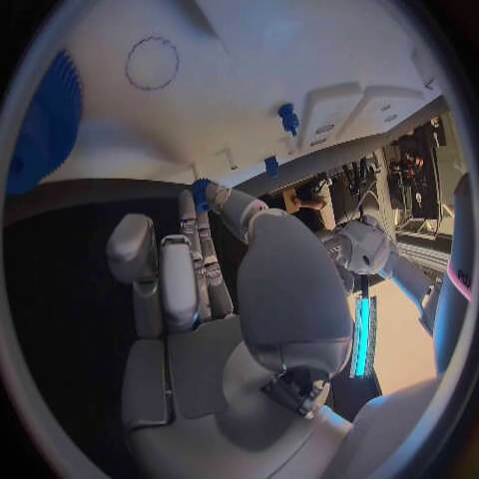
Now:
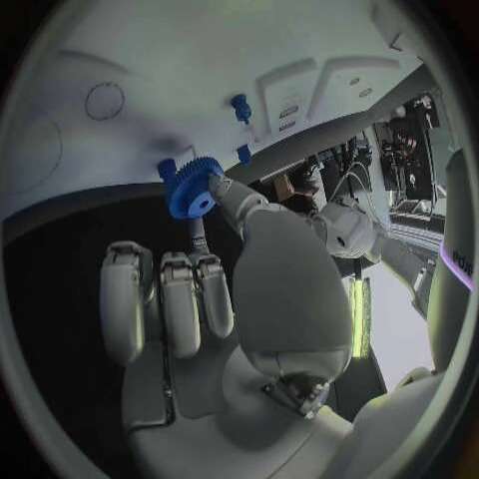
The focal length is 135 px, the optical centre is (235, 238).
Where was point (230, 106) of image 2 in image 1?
[276, 114]
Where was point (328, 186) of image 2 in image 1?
[336, 201]
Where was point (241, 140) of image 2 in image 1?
[273, 150]
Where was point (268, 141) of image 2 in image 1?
[295, 154]
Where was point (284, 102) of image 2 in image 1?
[325, 119]
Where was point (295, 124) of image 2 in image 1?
[326, 140]
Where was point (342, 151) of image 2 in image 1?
[353, 168]
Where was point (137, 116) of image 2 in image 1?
[184, 98]
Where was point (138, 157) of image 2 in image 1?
[170, 151]
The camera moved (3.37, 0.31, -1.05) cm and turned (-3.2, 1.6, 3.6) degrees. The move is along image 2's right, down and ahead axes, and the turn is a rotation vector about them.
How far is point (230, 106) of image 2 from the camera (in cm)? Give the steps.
In image 1: (276, 114)
Lens distortion: too large to triangulate
Depth: about 10.3 cm
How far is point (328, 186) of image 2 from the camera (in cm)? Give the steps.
In image 1: (336, 201)
Lens distortion: too large to triangulate
Depth: about 113.9 cm
